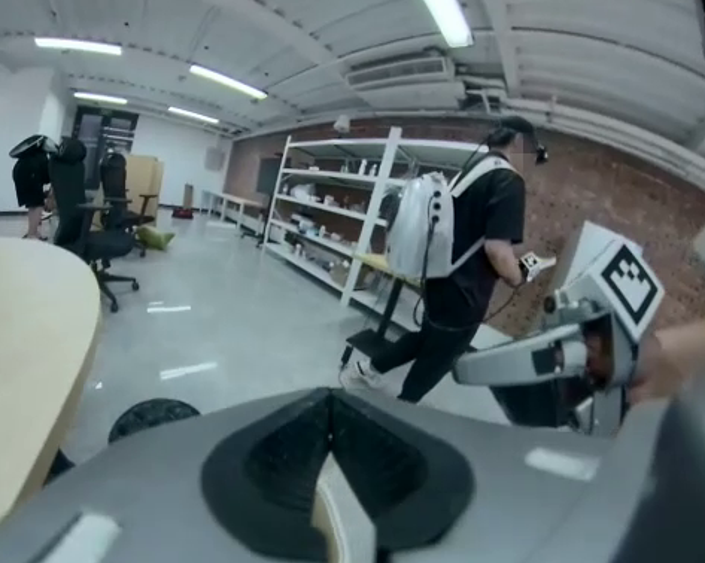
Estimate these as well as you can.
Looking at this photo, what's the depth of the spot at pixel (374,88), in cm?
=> 217.8 cm
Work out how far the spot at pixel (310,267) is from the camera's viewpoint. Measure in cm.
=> 296.8 cm
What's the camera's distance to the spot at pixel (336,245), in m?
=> 2.634 m
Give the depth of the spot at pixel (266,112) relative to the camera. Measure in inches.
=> 156.2 in
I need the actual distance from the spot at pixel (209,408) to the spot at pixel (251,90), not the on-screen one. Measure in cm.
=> 380.8 cm
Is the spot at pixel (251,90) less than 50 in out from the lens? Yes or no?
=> no
